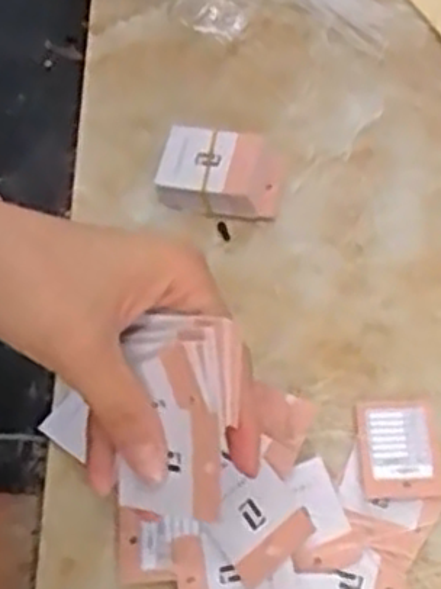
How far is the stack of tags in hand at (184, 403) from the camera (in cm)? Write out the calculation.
Edges: (182, 314), (175, 515)
True size ≈ 7.4 cm
Apparent size = √((182 - 175)² + (515 - 314)²) = 201 px
Focal length ≈ 920 px
Distance from the camera = focal length · true size / apparent size = 920 · 7.4 / 201 = 33.9 cm
